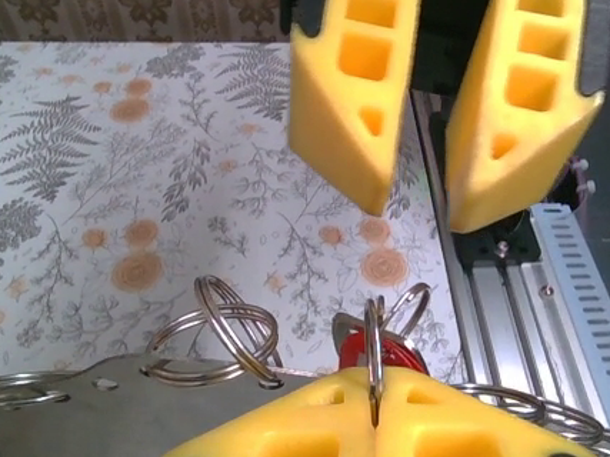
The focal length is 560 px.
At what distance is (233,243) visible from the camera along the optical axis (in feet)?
1.604

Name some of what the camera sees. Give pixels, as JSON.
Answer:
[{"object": "flat metal plate", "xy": [75, 397]}, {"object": "keyring", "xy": [373, 342]}, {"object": "keys", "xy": [397, 354]}]

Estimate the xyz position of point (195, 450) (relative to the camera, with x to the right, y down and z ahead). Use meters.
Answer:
(-0.013, 0.027, 0.070)

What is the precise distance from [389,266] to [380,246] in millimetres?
22

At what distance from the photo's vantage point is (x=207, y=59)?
0.669 metres

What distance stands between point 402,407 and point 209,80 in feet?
2.007

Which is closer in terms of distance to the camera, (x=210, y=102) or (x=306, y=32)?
(x=306, y=32)

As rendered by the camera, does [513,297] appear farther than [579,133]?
Yes

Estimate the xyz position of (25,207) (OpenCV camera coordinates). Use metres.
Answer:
(-0.249, -0.019, 0.522)

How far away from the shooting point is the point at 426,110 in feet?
1.935

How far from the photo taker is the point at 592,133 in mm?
569

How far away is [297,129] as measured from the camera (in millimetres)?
126

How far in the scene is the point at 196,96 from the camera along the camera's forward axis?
62.3 cm

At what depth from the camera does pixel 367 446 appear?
68 millimetres

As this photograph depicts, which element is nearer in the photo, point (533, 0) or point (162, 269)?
point (533, 0)

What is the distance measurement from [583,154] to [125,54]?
53.7cm

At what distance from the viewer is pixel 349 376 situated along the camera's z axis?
8.7cm

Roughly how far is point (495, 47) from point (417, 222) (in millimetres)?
393
